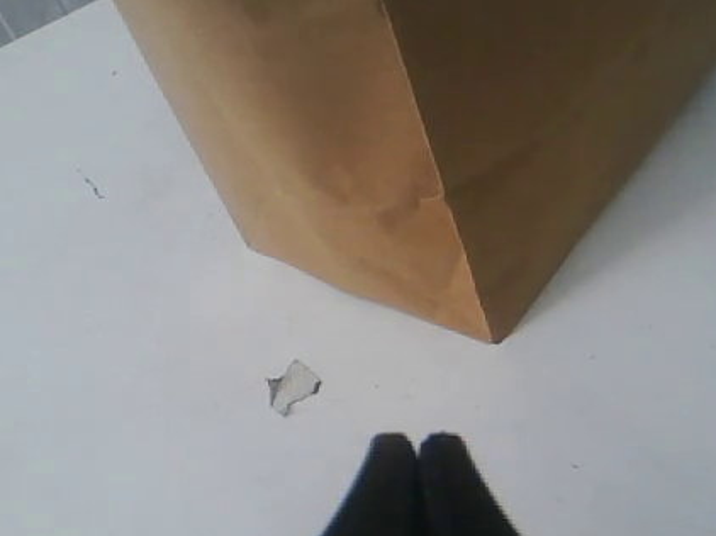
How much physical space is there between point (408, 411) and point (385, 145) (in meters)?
0.100

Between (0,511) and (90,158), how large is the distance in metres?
0.235

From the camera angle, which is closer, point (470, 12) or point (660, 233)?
point (470, 12)

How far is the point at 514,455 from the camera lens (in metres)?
0.273

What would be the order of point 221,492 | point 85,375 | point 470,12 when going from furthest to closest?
point 85,375
point 221,492
point 470,12

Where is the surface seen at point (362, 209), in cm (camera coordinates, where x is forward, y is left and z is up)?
(28.6, -0.2, 2.0)

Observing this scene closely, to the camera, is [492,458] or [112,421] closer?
[492,458]

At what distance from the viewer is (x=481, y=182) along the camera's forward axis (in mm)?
262

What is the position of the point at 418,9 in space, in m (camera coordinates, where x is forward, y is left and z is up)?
(0.214, -0.015, 0.066)

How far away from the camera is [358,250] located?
1.014 ft

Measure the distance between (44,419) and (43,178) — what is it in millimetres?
193

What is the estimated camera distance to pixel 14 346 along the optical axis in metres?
0.390

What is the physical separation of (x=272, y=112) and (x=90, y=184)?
0.764ft

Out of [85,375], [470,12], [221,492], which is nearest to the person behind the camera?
[470,12]

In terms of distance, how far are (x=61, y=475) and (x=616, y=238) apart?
234 millimetres

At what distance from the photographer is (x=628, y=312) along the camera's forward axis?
11.86 inches

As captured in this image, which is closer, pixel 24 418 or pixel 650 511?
pixel 650 511

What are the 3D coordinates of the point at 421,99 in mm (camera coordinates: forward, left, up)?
(231, -18, 47)

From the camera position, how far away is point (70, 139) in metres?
0.524

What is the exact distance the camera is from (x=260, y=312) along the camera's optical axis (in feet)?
1.178

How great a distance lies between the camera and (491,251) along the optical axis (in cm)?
28.3

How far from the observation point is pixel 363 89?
0.785ft

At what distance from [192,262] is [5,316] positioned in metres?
0.093
